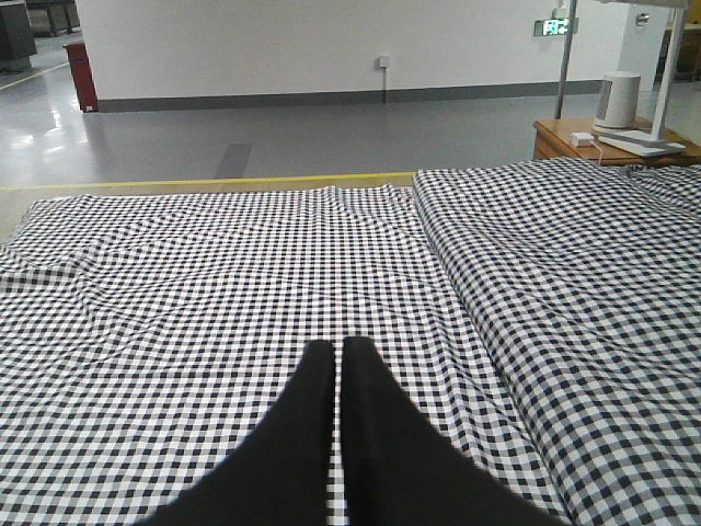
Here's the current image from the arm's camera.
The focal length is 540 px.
Would you say pixel (639, 478) sits under 0.32 metres away from the camera? Write 1 for yes and 0 for no. -> 0
Where along the depth axis is the sheet near (218, 274), counting from the camera? -> It's roughly 1.083 metres from the lens.
Work out how far pixel (382, 59) is from the camera's viewpoint. -> About 4.553 metres from the camera.
is the camera less than 2 metres away from pixel (564, 226)
Write 1 for yes and 0 for no. -> 1
